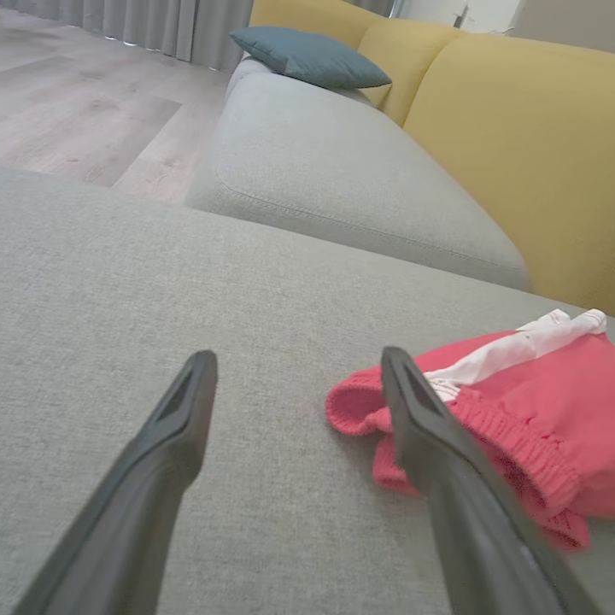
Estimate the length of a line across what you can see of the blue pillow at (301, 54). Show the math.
Actual span ~ 65.4 cm
Opposite edges: (232, 32), (390, 83)
Apparent span = sqrt((390 - 232)**2 + (83 - 32)**2) = 166 px
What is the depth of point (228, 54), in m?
3.194
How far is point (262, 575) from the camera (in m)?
0.160
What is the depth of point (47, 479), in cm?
16.3
